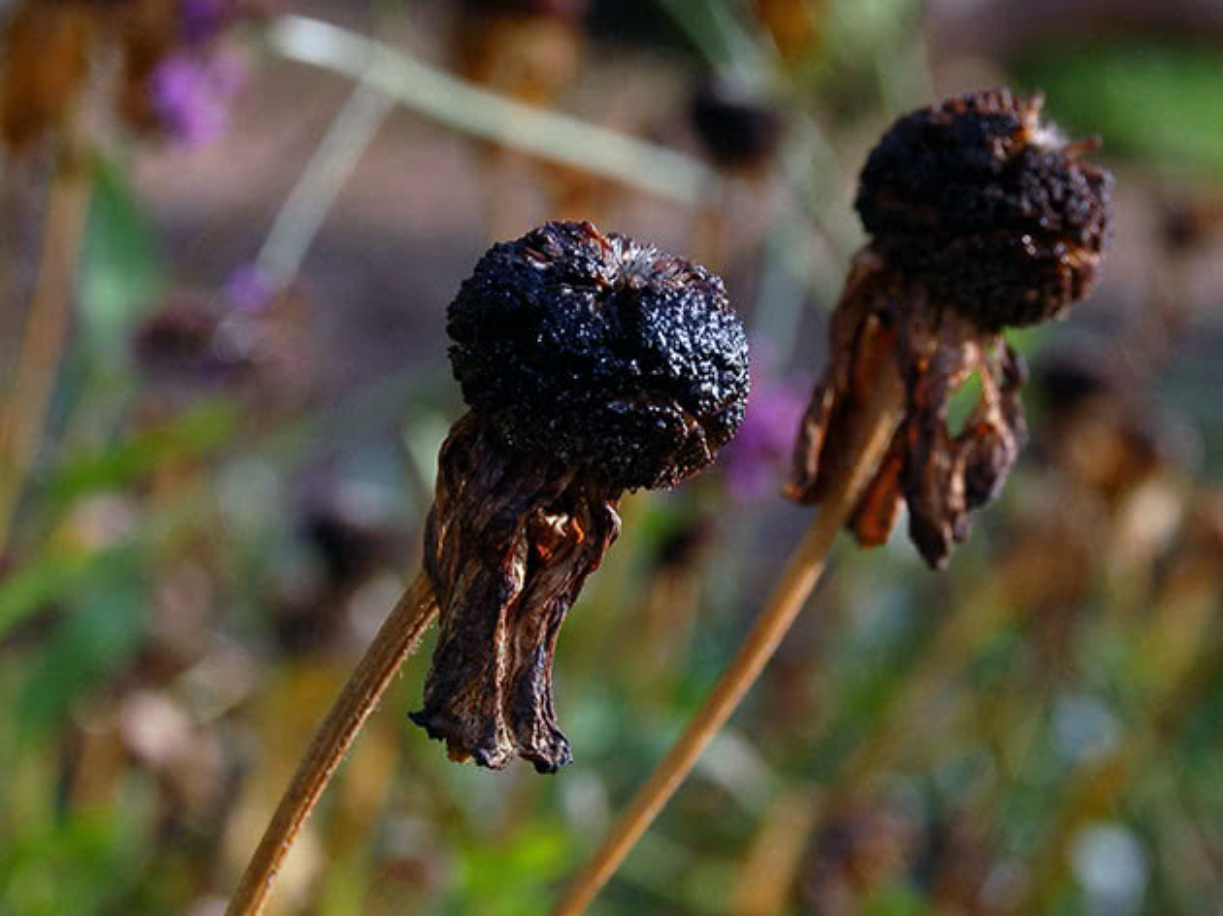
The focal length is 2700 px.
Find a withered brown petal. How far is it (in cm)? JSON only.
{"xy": [505, 592], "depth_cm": 21.2}
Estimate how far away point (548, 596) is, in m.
0.22
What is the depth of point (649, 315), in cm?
21.1
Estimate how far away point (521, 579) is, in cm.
21.4
